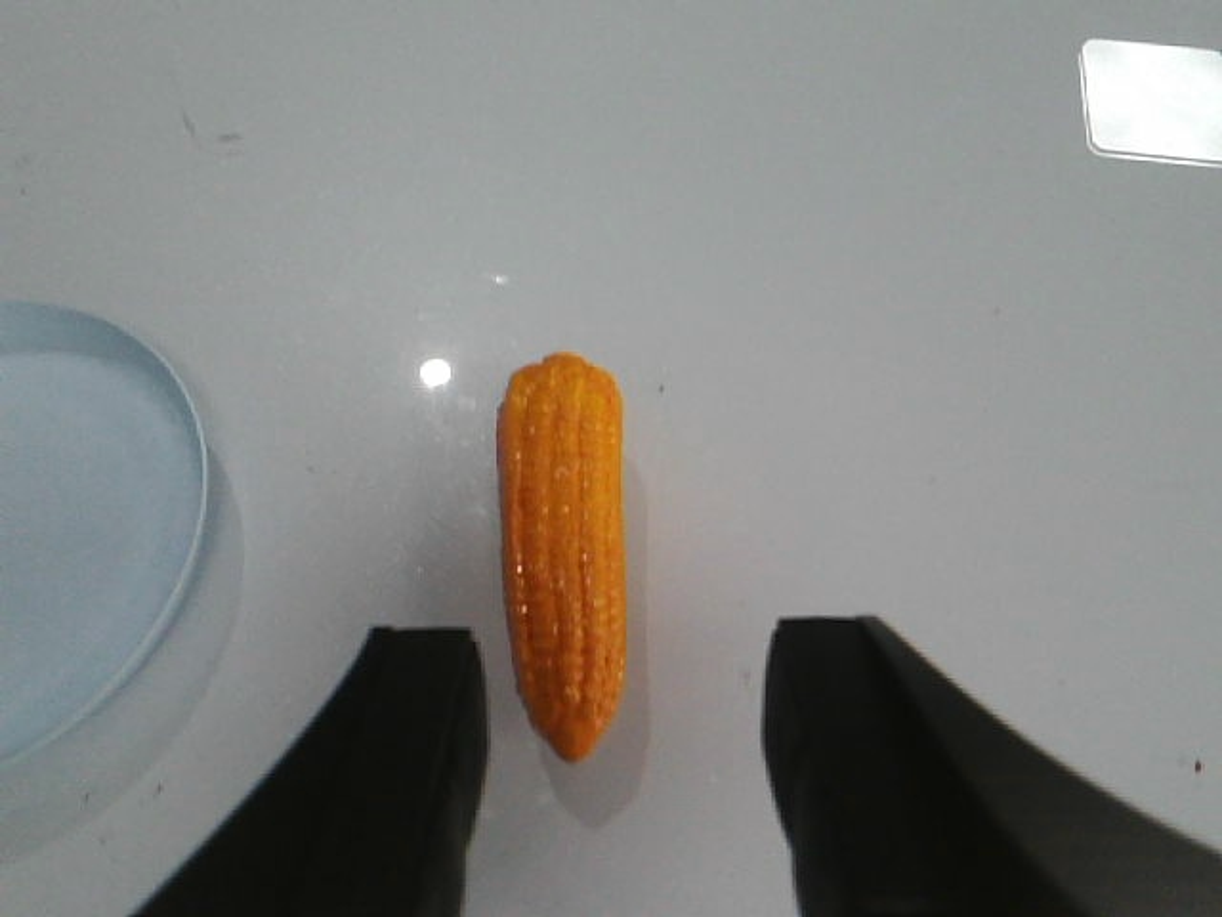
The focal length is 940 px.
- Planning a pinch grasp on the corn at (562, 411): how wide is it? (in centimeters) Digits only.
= 4.0
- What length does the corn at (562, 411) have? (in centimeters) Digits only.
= 13.9
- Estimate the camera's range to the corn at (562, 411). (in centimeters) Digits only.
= 32.7
